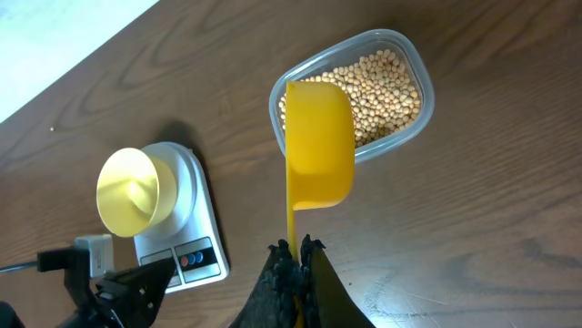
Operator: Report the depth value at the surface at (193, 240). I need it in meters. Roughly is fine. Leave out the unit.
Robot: 0.42
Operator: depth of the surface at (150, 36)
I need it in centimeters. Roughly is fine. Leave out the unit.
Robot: 52
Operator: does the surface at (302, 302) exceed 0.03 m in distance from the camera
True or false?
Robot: True.
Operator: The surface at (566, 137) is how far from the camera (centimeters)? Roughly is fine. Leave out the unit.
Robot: 28
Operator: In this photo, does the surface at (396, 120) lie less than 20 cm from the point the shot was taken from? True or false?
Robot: False.
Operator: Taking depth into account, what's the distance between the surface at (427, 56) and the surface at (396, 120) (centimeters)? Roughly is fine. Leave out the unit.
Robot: 10
